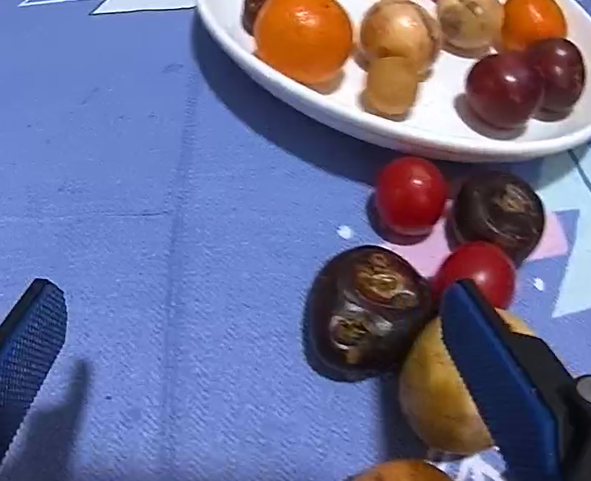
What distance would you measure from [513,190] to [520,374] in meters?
0.132

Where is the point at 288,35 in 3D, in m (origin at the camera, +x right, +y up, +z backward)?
(-0.002, 0.089, -0.207)

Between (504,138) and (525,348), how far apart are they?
169 mm

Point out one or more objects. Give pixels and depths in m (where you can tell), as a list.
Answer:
- white plate (226, 19)
- blue tablecloth (64, 184): 0.201 m

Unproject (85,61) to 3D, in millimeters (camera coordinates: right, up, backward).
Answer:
(-117, 97, -251)

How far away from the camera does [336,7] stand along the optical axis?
8.42 inches

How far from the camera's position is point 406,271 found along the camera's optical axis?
171 mm

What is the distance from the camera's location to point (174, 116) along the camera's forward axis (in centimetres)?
23.1

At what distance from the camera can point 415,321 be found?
15.9cm

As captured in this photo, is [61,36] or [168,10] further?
[168,10]

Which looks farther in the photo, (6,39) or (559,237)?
(6,39)

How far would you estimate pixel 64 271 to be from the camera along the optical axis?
17.8 cm

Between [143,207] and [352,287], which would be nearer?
[352,287]

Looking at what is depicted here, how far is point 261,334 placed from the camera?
17.4 centimetres

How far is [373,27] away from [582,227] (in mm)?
143

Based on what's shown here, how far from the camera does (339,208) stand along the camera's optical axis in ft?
0.686

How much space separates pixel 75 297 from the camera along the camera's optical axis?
173mm

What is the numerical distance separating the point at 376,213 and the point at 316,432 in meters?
0.095
